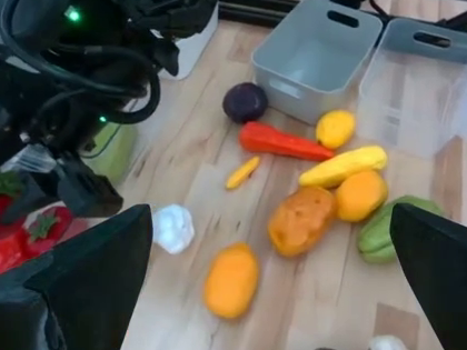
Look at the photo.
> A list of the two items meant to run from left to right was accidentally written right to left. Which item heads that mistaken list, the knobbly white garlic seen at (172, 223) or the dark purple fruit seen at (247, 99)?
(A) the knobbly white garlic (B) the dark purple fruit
B
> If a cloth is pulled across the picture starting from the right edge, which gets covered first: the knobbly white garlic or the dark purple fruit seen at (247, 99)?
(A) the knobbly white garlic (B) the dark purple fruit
B
